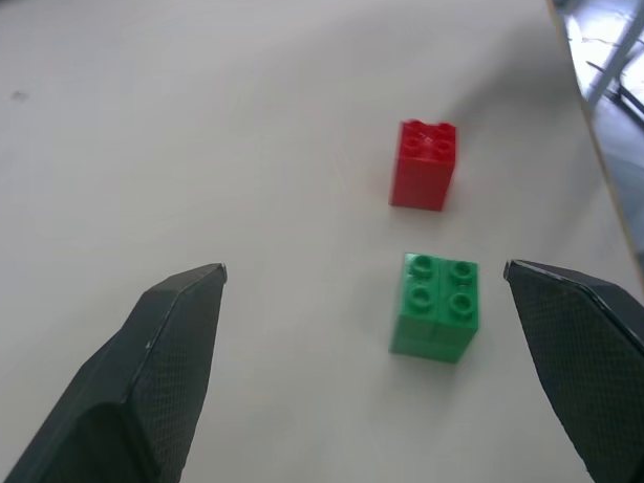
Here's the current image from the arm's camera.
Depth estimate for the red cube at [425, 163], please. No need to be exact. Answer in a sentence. From the viewpoint of this photo, the red cube at [425, 163] is 0.22 metres away.
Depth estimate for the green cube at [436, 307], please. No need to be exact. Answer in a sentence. From the viewpoint of this photo, the green cube at [436, 307] is 0.17 metres away.
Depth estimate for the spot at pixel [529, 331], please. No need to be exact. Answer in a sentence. From the viewpoint of this photo, the spot at pixel [529, 331] is 0.09 metres away.
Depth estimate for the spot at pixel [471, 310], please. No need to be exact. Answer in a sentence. From the viewpoint of this photo, the spot at pixel [471, 310] is 0.16 metres away.
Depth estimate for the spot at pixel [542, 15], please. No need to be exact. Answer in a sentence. From the viewpoint of this photo, the spot at pixel [542, 15] is 0.38 metres away.
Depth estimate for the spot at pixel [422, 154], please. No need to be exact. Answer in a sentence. From the viewpoint of this photo, the spot at pixel [422, 154] is 0.22 metres away.
